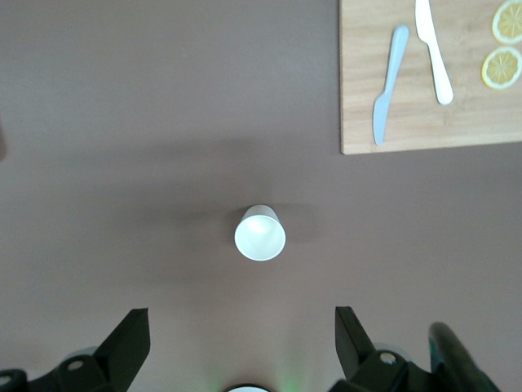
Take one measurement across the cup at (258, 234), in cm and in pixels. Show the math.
Real size ≈ 7.5 cm
Endpoints: (237, 245), (280, 223)
Apparent size = sqrt((280 - 237)^2 + (245 - 223)^2) = 48 px
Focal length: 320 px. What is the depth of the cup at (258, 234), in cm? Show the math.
Distance from the camera = focal length * real size / apparent size = 320 * 7.5 / 48 = 50.0 cm
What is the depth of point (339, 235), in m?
0.573
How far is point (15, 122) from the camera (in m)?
0.514
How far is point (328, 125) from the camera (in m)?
0.517
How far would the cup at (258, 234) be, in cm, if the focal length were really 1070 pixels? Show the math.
Distance from the camera = focal length * real size / apparent size = 1070 * 7.5 / 48 = 167.2 cm
